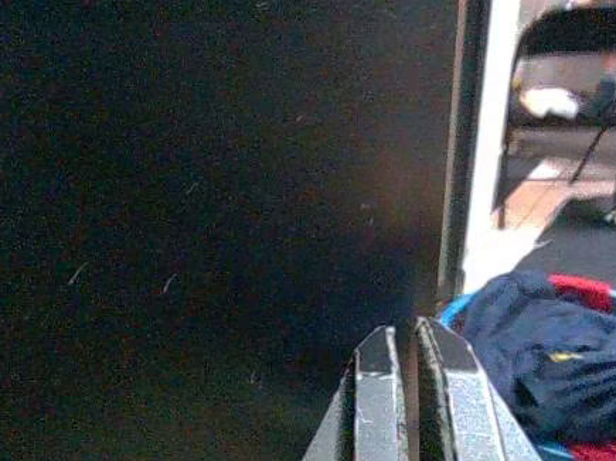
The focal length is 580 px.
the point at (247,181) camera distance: 36.4 cm.
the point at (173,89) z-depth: 29.9 cm.
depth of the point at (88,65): 25.6 cm.
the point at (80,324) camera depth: 28.0 cm.
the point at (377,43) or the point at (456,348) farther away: The point at (377,43).
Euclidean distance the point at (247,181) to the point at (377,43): 18.9 cm.
